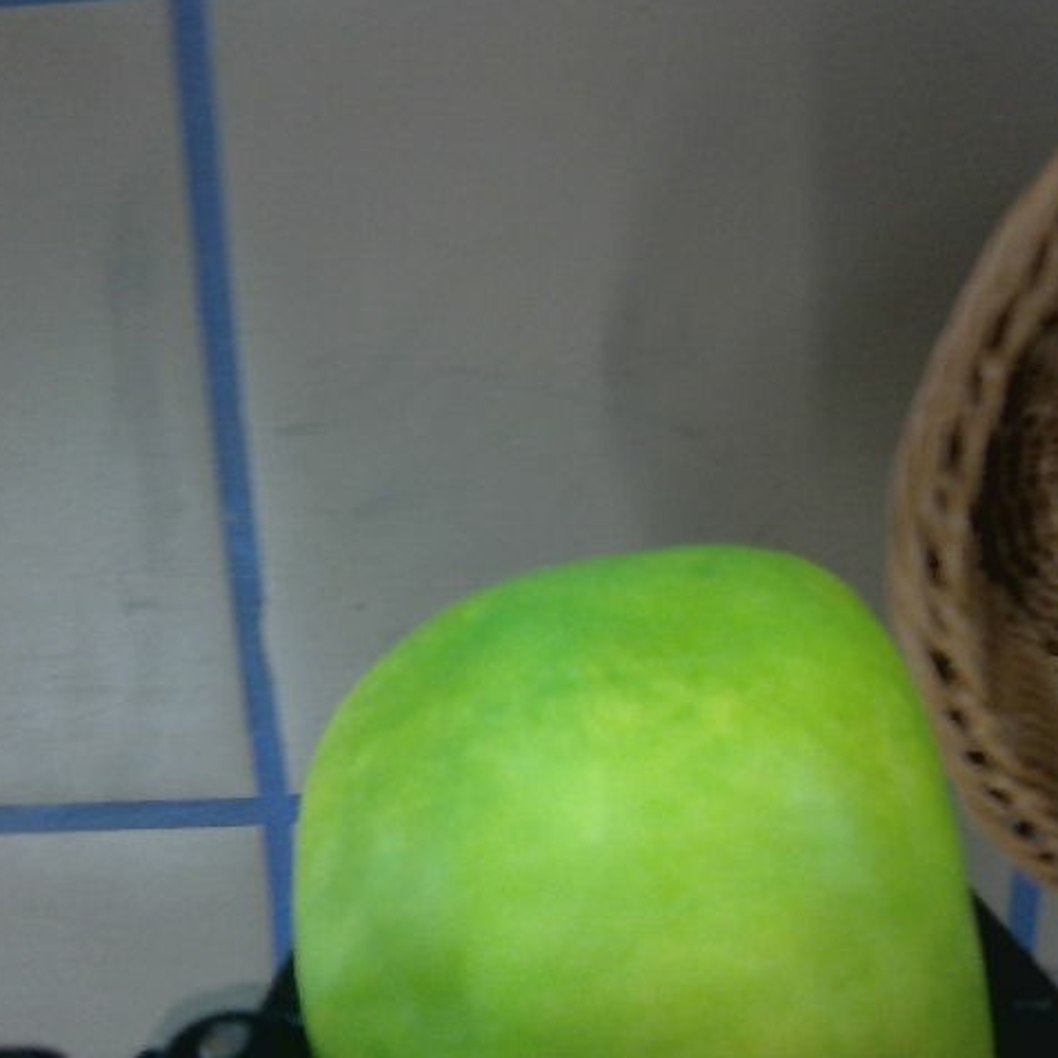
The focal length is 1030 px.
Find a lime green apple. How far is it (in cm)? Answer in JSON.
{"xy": [627, 812], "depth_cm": 11.0}
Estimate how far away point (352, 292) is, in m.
0.28
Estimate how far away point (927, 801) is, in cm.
12.1
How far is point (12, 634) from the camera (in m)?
0.31
